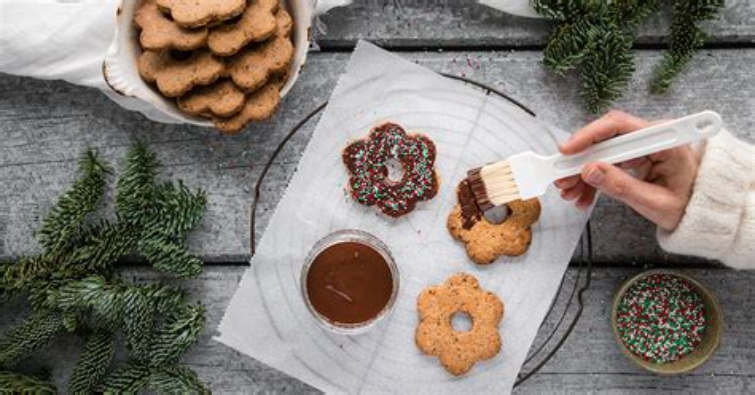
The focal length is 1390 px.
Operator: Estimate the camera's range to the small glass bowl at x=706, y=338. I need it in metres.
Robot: The camera is 0.965 metres from the small glass bowl at x=706, y=338.
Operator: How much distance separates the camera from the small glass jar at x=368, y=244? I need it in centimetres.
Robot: 97.2 centimetres, roughly.
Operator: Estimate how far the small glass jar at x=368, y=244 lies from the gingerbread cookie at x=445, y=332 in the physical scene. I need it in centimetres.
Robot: They're about 8.1 centimetres apart.
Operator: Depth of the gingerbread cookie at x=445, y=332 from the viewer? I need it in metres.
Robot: It's 0.970 metres away.
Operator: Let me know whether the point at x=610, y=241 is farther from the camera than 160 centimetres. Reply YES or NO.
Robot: NO
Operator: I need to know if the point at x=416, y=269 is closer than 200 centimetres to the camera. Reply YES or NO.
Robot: YES
